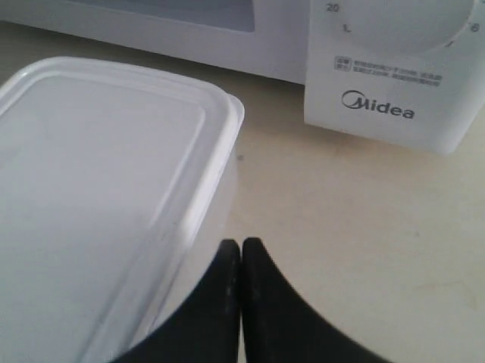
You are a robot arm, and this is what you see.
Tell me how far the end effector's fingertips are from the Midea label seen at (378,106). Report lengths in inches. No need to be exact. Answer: 5 inches
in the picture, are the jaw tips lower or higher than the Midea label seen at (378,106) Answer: lower
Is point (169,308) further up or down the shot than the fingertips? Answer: down
